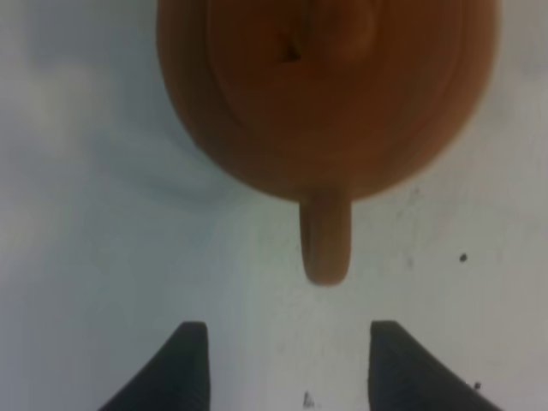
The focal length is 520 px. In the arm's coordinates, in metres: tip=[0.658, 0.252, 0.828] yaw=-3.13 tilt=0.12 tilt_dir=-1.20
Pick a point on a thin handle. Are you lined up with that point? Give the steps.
Thin handle: pixel (326, 213)
Spot straight below the gripper: (295, 228)
Error right in the image ~ 0.009 m
Error up in the image ~ 0.023 m
Image right, in the arm's axes = (cos(yaw), sin(yaw)) = (cos(-3.13), sin(-3.13)) = (-1.000, -0.012)
Image up, in the arm's axes = (-sin(yaw), cos(yaw)) = (0.012, -1.000)
Move = error right * image right + error up * image up = 0.009 * (-1.000, -0.012) + 0.023 * (0.012, -1.000) = (-0.009, -0.023) m
Goal = tip + move = (0.658, 0.252) + (-0.009, -0.023) = (0.649, 0.229) m
Length of the move = sqrt((-0.009)**2 + (-0.023)**2) = 0.025 m
Lined up (within 0.02 m)? 0.025 >= 0.02, so no
